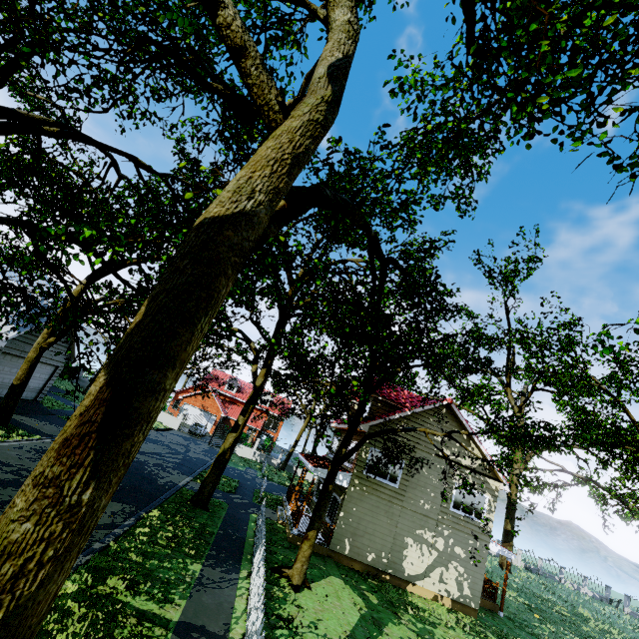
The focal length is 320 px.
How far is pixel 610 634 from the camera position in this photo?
24172mm

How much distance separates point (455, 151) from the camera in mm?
10016

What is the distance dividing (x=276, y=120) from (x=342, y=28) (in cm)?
211

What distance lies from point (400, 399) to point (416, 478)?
4.16 m

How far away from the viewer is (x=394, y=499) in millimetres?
16594

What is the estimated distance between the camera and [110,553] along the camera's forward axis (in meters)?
9.02

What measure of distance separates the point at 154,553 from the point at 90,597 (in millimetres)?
2920

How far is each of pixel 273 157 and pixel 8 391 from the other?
63.0 ft

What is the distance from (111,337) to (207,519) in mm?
10097

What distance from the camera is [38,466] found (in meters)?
2.45

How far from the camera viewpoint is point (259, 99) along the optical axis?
4035 mm

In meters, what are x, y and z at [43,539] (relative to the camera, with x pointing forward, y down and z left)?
(2.25, 1.55, 1.94)

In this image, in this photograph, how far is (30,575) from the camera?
2.20 m

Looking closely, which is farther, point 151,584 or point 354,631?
point 354,631

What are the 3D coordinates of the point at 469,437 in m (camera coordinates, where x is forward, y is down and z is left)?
(18.20, 6.74, -8.56)

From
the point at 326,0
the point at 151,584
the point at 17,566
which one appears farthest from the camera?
the point at 151,584

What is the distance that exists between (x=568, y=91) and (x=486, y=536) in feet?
64.2

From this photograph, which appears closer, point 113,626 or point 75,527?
point 75,527

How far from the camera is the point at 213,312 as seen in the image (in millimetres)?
3121

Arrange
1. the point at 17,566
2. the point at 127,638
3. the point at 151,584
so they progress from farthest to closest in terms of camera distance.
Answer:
the point at 151,584, the point at 127,638, the point at 17,566

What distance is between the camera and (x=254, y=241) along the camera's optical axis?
3.44 m

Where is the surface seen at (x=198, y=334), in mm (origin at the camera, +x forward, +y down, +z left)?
(2996, 145, 1138)

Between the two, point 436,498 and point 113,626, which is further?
point 436,498
